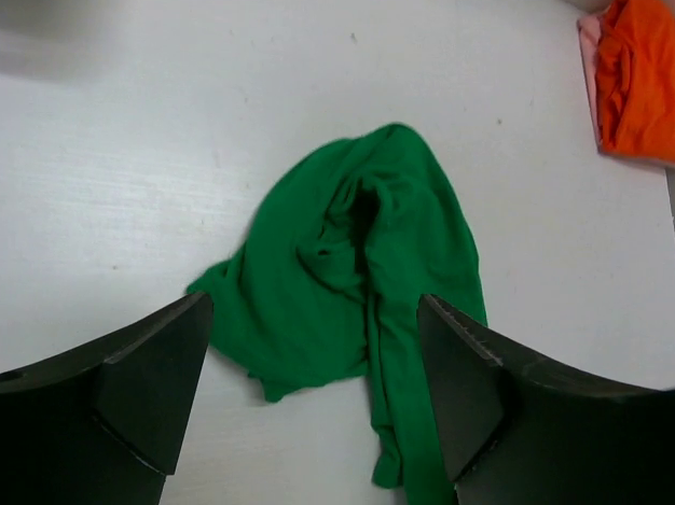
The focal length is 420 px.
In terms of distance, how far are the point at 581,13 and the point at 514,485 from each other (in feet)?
2.52

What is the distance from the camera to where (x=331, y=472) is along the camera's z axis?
1.119 feet

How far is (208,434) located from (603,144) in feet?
2.08

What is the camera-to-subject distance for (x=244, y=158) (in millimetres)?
340

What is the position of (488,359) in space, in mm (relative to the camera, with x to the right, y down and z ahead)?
(31, 22, 87)

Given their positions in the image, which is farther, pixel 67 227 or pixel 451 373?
pixel 67 227

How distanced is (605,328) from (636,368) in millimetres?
84

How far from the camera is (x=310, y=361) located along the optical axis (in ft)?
1.06

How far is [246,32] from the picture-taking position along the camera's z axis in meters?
0.36

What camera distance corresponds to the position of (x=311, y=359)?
325 millimetres

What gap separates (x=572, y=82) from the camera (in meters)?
0.60

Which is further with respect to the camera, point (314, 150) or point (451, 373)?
point (314, 150)

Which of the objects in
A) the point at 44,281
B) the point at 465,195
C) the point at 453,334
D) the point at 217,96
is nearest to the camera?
the point at 453,334

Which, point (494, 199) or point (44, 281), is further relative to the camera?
point (494, 199)

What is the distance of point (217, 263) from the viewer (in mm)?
317

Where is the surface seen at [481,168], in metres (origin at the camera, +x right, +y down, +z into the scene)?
(0.160, -0.094, 0.475)

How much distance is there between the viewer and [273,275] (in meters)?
0.31

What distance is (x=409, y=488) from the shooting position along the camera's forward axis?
360 mm

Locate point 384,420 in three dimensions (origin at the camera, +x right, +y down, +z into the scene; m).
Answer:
(0.041, 0.147, 0.368)

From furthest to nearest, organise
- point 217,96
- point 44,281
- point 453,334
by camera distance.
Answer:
1. point 217,96
2. point 44,281
3. point 453,334

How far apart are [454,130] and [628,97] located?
12.76 inches

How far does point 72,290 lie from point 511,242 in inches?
16.90

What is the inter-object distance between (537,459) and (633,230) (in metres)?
0.69
